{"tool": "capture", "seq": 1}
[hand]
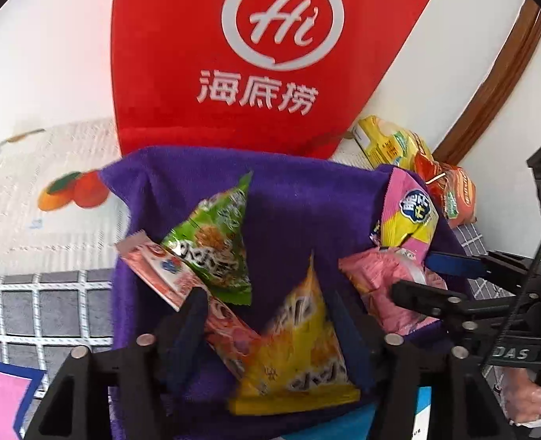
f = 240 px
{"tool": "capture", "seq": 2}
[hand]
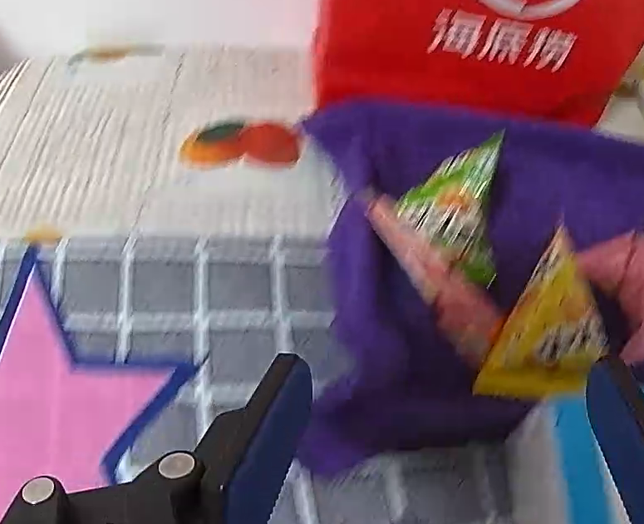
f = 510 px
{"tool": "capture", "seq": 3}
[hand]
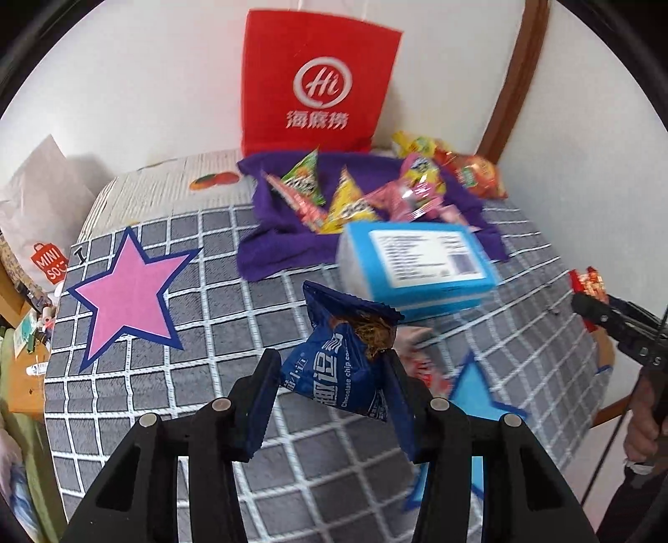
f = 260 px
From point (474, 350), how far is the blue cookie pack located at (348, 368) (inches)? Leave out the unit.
8.1
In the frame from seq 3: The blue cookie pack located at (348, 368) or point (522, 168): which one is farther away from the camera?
point (522, 168)
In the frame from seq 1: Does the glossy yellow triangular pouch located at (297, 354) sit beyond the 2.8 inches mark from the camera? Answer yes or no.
Yes
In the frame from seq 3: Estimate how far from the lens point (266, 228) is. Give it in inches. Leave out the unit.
9.3
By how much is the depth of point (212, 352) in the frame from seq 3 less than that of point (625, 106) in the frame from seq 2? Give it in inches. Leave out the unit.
8.9
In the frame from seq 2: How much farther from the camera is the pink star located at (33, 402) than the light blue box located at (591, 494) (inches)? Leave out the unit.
2.5
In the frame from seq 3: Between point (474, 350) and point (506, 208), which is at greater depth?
point (506, 208)
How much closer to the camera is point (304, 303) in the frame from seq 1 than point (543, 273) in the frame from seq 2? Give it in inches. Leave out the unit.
4.6
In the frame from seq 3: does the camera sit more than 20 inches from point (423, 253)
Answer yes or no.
No
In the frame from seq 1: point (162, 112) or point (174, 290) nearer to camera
point (174, 290)
